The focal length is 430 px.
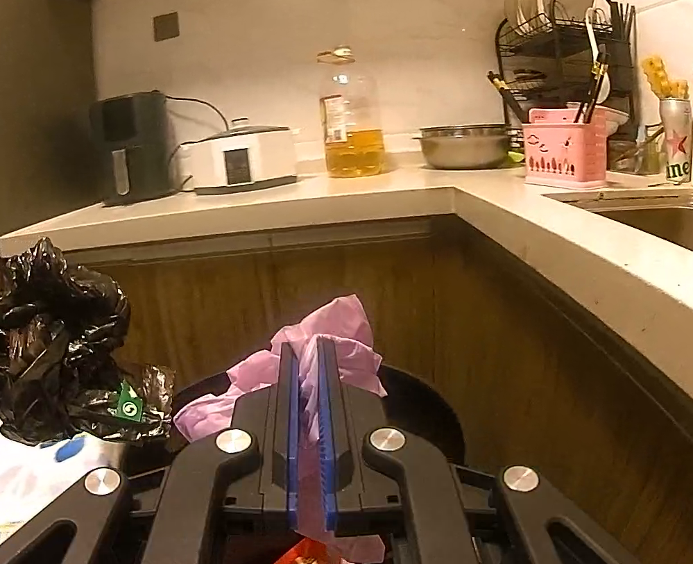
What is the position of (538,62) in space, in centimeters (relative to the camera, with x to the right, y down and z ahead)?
(62.2, -66.9, 112.4)

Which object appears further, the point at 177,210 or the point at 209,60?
the point at 209,60

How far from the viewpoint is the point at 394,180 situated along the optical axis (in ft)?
2.851

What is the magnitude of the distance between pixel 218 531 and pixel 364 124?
1058mm

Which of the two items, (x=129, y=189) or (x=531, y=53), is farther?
(x=531, y=53)

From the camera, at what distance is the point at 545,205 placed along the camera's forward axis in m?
0.495

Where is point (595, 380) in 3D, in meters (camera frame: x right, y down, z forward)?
(0.229, 0.092, 0.338)

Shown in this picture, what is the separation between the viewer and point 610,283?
26.7 cm

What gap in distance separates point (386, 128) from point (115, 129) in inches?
30.83

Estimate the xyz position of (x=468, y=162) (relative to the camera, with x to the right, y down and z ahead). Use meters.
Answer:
(0.314, -0.298, 1.029)

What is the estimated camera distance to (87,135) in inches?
43.61

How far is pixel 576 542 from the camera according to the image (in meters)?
0.056

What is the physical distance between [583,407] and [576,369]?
38 mm

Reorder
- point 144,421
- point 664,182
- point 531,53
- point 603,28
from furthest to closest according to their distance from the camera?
point 531,53 → point 603,28 → point 664,182 → point 144,421

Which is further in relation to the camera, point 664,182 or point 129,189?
point 129,189

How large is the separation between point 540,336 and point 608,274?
0.694ft

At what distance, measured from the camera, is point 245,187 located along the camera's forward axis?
0.955 metres

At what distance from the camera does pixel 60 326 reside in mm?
143

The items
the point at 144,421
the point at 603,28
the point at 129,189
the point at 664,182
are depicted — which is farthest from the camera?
the point at 129,189

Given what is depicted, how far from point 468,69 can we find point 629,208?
2.627 ft

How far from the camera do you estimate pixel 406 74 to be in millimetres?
1182

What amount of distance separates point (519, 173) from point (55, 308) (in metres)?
0.955

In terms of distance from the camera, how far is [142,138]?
39.79 inches
